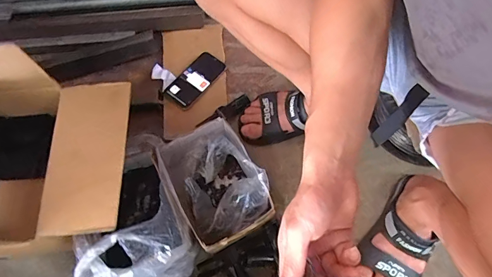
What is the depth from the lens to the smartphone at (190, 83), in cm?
80.2
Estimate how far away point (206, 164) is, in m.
0.62
